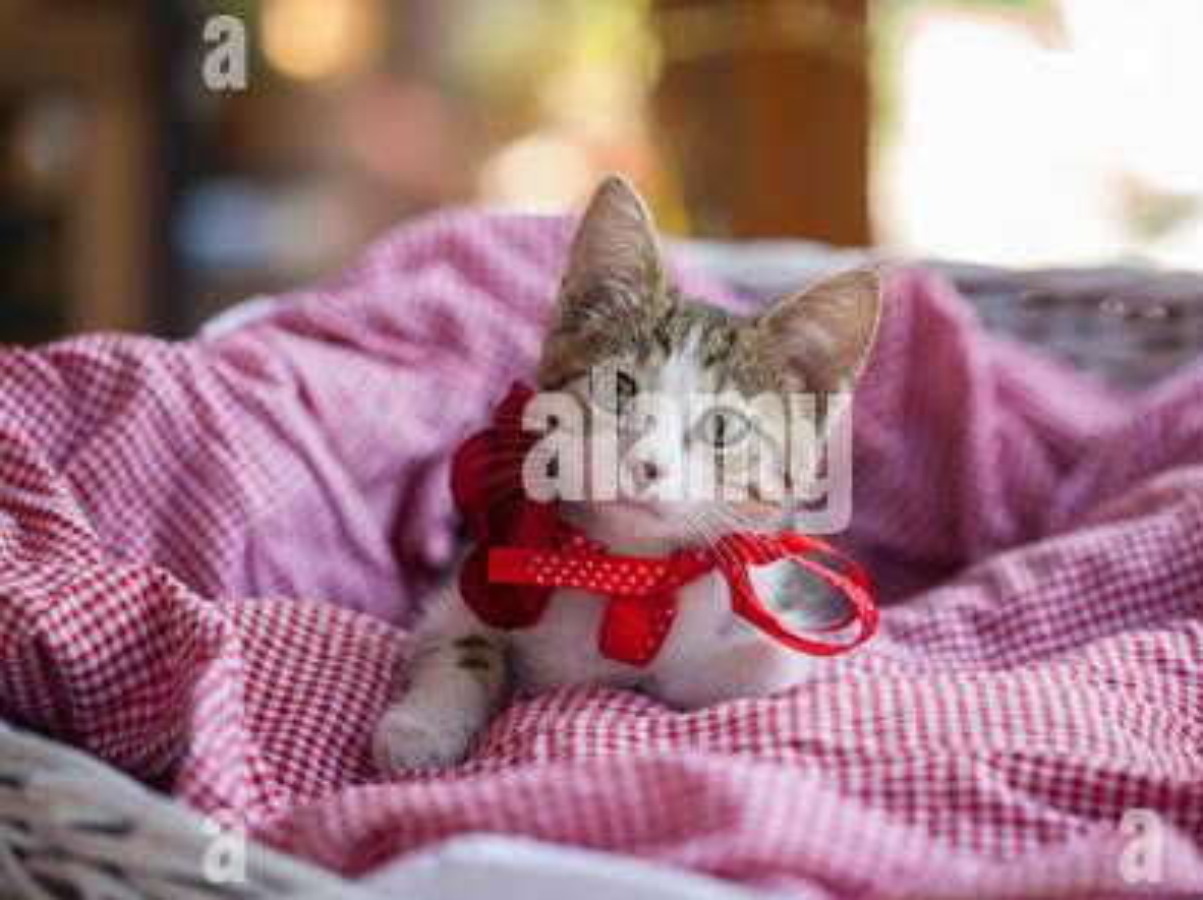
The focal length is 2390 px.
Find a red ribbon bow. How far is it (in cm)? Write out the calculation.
Pixel: (627, 581)
Edge pixels: (459, 514), (871, 633)
Size in the image = √((871 − 459)² + (633 − 514)²) = 429 px
True size ≈ 11.2 cm
Depth = focal length × true size / size in the image = 2390 × 11.2 / 429 = 62.4 cm
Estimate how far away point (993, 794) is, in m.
0.56
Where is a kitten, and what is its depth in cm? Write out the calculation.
Pixel: (673, 367)
Edge pixels: (441, 764), (838, 276)
Size in the image = √((838 − 441)² + (764 − 276)²) = 629 px
True size ≈ 16.7 cm
Depth = focal length × true size / size in the image = 2390 × 16.7 / 629 = 63.5 cm
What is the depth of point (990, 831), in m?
0.56
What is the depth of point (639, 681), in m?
0.63
